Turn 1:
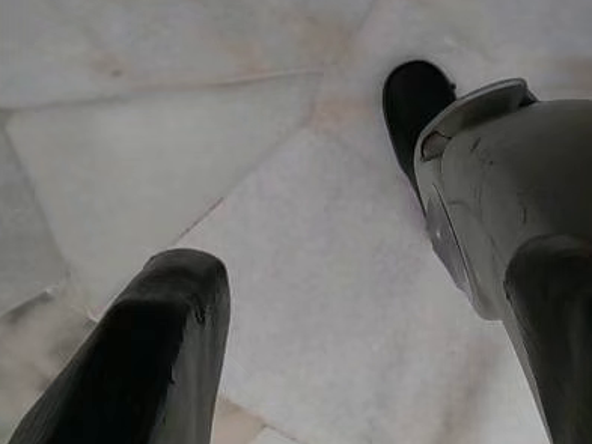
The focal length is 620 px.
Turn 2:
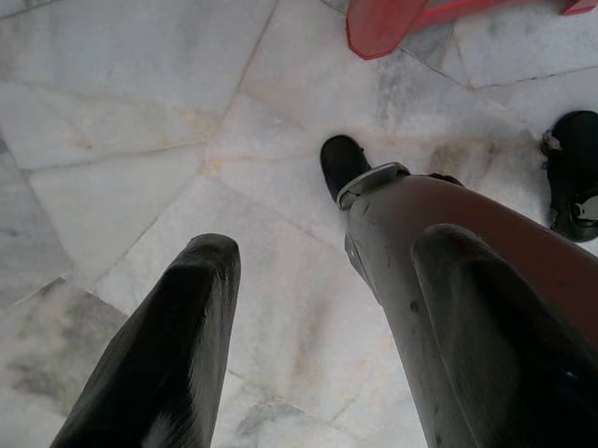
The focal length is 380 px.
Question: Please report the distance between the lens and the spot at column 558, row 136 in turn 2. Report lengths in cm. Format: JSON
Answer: {"answer_cm": 57.4}

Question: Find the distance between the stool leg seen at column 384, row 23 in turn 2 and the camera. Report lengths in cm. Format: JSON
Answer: {"answer_cm": 42.2}

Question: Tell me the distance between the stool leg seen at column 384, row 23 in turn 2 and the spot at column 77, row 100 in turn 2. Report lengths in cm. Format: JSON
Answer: {"answer_cm": 50.1}

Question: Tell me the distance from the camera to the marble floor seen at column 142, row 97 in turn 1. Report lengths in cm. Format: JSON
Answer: {"answer_cm": 61.9}

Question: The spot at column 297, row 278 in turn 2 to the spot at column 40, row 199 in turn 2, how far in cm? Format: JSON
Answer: {"answer_cm": 47.4}

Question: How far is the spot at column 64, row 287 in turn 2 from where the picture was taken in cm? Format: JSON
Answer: {"answer_cm": 70.3}

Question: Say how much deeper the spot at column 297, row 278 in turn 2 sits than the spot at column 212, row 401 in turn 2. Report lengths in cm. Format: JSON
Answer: {"answer_cm": 58.3}

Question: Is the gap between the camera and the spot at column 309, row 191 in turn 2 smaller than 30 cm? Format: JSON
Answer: {"answer": false}

